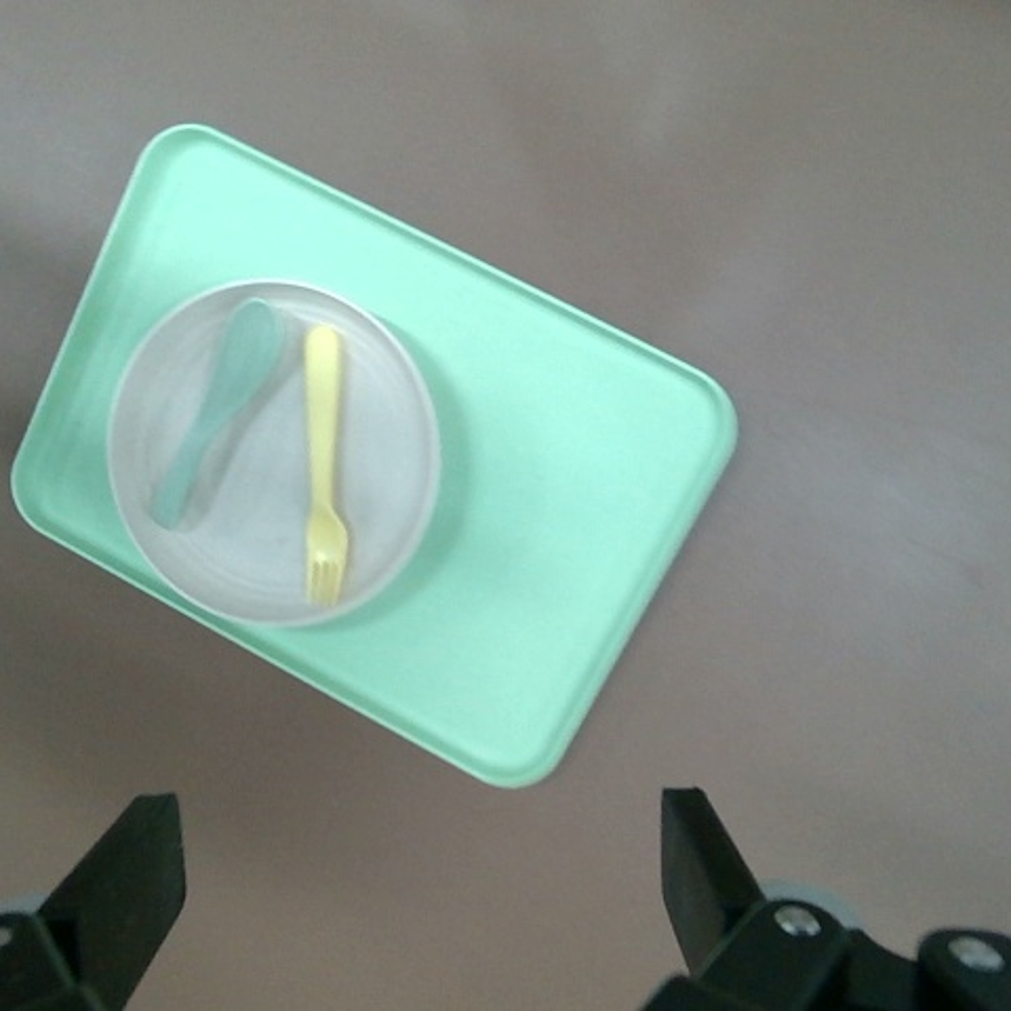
Pretend the robot grabs the plate at (234, 552) and brings it to the tray at (586, 447). Does the gripper carry it left or right in the frame?
Answer: Right
Is the plate at (234, 552) too wide to fit between gripper fingers opened all the way to 400mm? Return a boolean.
Answer: False
Would a 100mm gap between the fingers be too small for the tray at (586, 447)? Return a boolean.
Answer: True
